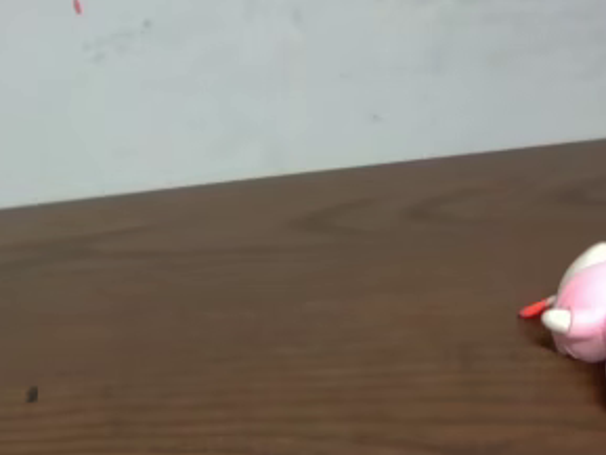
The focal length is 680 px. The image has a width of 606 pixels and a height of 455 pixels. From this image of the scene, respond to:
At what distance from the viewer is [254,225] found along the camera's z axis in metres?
0.549

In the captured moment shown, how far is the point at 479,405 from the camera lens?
0.338 m

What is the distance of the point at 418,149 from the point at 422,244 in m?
0.149

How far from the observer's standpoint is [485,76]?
1.887 ft

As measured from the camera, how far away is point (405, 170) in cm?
60.3

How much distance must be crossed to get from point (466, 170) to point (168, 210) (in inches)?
10.18

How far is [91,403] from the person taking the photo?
383 millimetres

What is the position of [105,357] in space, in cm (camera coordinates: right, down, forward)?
(-12.3, 8.1, 42.1)

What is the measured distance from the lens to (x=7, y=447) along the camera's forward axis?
360mm

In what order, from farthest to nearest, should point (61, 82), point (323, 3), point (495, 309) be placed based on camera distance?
point (61, 82)
point (323, 3)
point (495, 309)

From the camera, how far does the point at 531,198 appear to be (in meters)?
0.525

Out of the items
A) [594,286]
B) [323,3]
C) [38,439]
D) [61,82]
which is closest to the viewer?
[594,286]

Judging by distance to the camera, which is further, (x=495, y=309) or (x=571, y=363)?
(x=495, y=309)

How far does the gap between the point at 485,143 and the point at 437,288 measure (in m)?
0.216

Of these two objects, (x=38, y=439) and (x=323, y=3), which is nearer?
(x=38, y=439)

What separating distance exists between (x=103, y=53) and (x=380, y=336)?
350mm

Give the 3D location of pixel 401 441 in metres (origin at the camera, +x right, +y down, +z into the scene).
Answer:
(0.048, 0.104, 0.324)

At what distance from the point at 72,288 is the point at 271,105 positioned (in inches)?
8.95

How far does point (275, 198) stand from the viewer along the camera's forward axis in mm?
588

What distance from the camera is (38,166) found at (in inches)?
24.98

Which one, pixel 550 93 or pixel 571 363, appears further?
pixel 550 93

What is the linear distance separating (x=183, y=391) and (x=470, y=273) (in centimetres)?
19.8

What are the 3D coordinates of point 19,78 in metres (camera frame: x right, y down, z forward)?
(-0.243, -0.127, 0.596)
